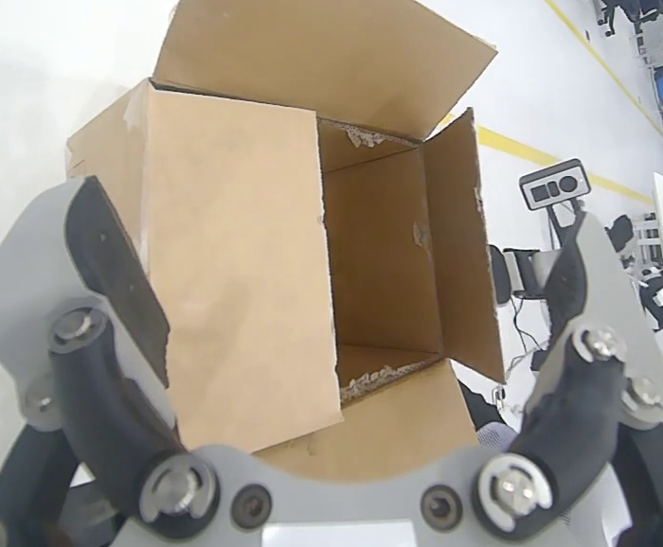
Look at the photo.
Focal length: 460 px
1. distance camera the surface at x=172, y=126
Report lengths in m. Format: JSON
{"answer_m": 0.25}
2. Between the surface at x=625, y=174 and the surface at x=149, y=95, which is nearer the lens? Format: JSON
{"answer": "surface at x=149, y=95"}
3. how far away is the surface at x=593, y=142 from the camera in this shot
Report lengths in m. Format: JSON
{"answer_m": 3.98}
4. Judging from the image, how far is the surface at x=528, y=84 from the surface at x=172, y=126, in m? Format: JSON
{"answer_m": 3.27}
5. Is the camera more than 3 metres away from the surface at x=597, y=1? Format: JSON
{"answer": true}
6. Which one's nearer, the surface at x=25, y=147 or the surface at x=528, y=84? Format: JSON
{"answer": "surface at x=25, y=147"}
